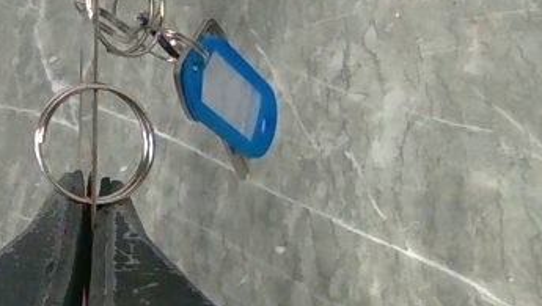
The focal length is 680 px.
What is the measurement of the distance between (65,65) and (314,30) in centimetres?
20.7

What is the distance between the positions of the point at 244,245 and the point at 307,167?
59 millimetres

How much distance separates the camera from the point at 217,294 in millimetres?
400

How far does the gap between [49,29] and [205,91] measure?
0.43 meters

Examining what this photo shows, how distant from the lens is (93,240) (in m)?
0.10

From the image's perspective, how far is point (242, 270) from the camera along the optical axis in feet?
1.32

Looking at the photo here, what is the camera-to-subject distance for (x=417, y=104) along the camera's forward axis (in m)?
0.41

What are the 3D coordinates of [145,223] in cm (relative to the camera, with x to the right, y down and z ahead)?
(-8.2, 4.6, 43.9)

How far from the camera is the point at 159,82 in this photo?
485 mm

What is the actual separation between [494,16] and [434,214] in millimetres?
123

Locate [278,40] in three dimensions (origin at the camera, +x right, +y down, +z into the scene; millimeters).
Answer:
(4, -76, 464)

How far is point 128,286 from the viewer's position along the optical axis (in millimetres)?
86

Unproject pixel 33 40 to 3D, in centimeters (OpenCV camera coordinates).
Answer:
(-20.5, -9.8, 56.0)

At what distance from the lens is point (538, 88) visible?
38.9 centimetres

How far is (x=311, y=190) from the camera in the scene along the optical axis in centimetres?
40.8

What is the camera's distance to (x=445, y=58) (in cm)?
41.4
